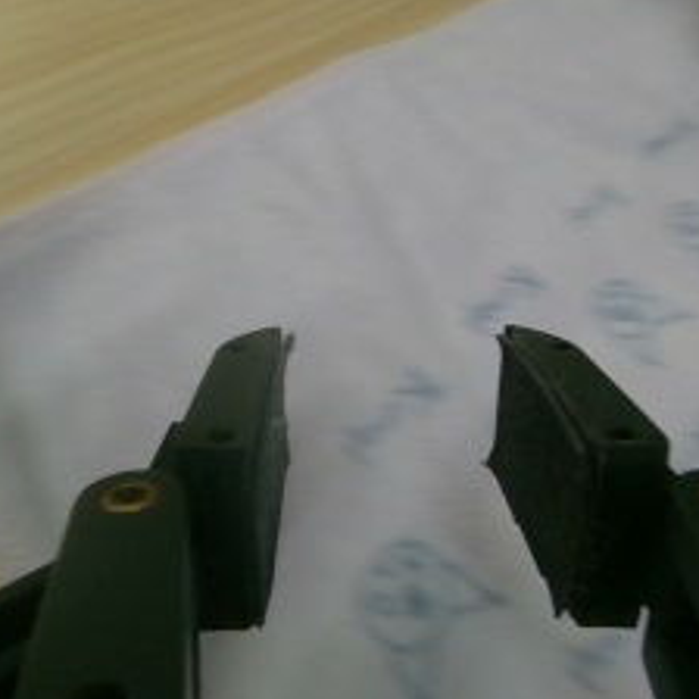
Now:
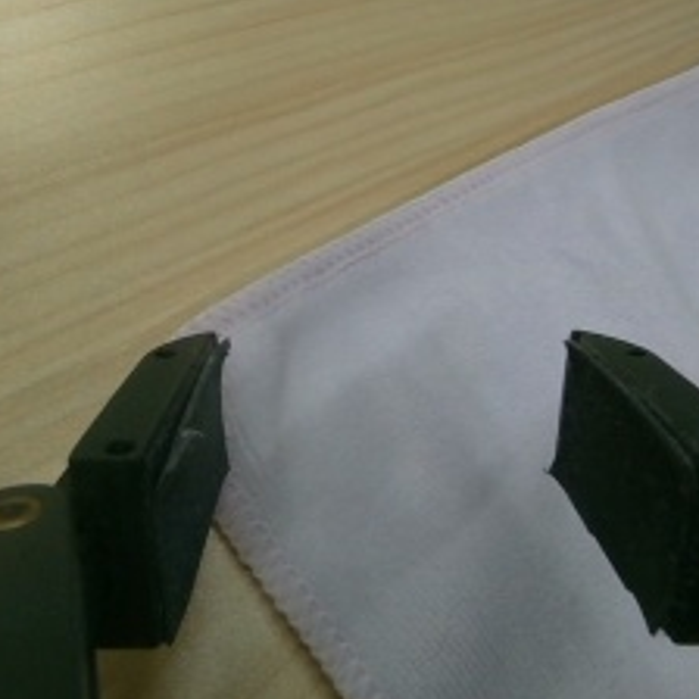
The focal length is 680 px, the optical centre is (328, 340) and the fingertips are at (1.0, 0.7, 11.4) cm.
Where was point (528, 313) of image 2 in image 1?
[226, 260]
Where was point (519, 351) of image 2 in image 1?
[216, 295]
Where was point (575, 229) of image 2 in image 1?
[275, 180]
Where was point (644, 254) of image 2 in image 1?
[347, 196]
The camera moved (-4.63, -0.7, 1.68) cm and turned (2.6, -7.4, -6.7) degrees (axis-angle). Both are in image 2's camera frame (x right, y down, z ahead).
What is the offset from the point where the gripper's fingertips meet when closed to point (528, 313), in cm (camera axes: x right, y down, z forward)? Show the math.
Same point in image 1: (226, 260)
Lens distortion: small
Without the rotation = (226, 260) rotated by (-2.6, 7.4, 6.7) degrees = (323, 286)
Shift in x = 323 − 528 = -205 px
Pixels from centre = 323 − 328 = -5 px
Depth = (focal length × move right − pixels from centre × move ahead) / shift = (680 × (-4.63) − (-5) × 1.68) / (-205) = (-3148.4 − (-8.4)) / (-205) = -3140 / (-205) = 15.3 cm
Right of the camera = (x − centre x) × depth / focal length = (528 − 328) × 15.3 / 680 = 4.5 cm
Down from the camera = (y − centre y) × depth / focal length = (313 − 340) × 15.3 / 680 = -0.6 cm
From the fingertips = (right, down, depth) − fingertips = (4.5, -0.6, 15.3) − (1.0, 0.7, 11.4) = (3.5, -1.3, 3.9) cm
Would closing now pinch that exact spot? no
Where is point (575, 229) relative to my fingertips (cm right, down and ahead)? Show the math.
Same point in image 1: (275, 180)
Lens distortion: small
Without the rotation = (275, 180) rotated by (-2.6, 7.4, 6.7) degrees = (380, 212)
Shift in x = 380 − 575 = -195 px
Pixels from centre = 380 − 328 = 52 px
Depth = (focal length × move right − pixels from centre × move ahead) / shift = (680 × (-4.63) − 52 × 1.68) / (-195) = (-3148.4 − 87.36) / (-195) = -3235.76 / (-195) = 16.6 cm
Right of the camera = (x − centre x) × depth / focal length = (575 − 328) × 16.6 / 680 = 6.0 cm
Down from the camera = (y − centre y) × depth / focal length = (229 − 340) × 16.6 / 680 = -2.7 cm
From the fingertips = (right, down, depth) − fingertips = (6.0, -2.7, 16.6) − (1.0, 0.7, 11.4) = (5.0, -3.4, 5.2) cm
Would closing now pinch that exact spot? no
